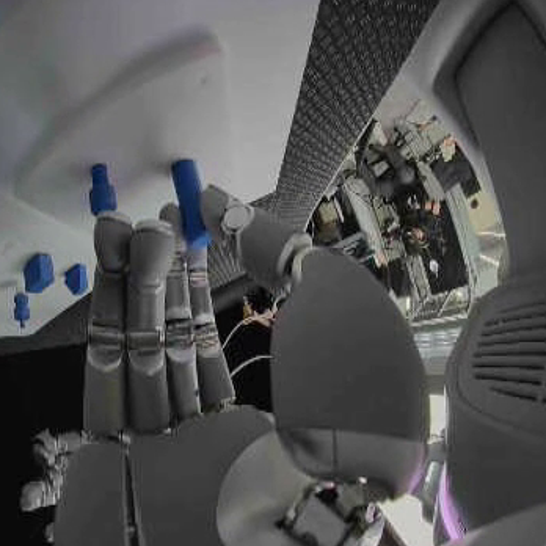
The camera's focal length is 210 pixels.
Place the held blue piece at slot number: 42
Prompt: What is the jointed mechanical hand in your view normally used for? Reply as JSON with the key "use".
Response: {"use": "grasping and manipulating objects"}

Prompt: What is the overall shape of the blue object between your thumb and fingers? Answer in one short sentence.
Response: It is long and narrow, roughly like a rod.

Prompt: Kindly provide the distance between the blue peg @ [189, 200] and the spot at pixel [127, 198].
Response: 4.6 centimeters.

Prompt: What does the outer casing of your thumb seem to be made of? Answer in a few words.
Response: Hard grey plastic or painted metal

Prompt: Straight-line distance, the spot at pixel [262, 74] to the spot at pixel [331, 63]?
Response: 5.4 centimeters.

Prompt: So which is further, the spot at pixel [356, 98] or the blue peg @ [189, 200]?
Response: The spot at pixel [356, 98].

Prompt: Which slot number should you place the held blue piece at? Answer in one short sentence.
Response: The held blue piece should go at slot number 42.

